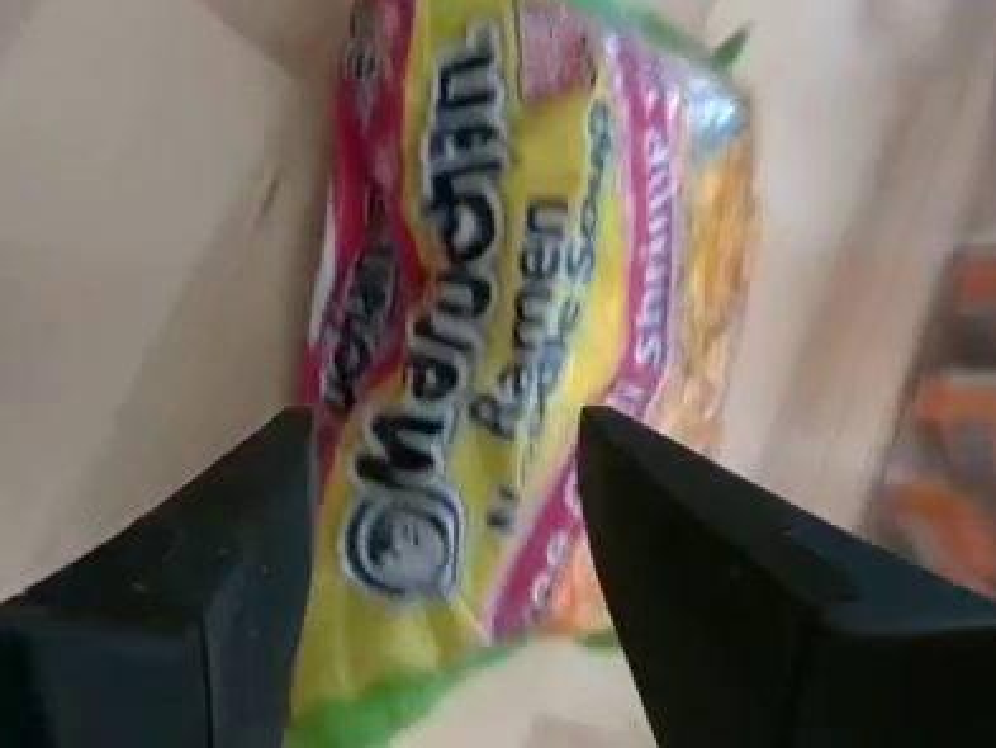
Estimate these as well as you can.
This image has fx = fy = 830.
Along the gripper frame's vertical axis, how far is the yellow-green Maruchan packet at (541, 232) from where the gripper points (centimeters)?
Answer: The up/down move of the end effector in its own frame that lines it up with the yellow-green Maruchan packet at (541, 232) is 2.0cm up.
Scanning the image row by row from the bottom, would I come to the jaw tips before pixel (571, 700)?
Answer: No.
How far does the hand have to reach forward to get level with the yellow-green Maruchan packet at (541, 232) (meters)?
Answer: The axial distance from the jaws to the yellow-green Maruchan packet at (541, 232) is 0.027m.
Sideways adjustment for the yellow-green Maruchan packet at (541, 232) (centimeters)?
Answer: The off-center distance of the yellow-green Maruchan packet at (541, 232) from the gripper centerline is 1.4cm right.
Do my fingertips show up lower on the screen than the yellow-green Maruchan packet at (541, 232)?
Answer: Yes.
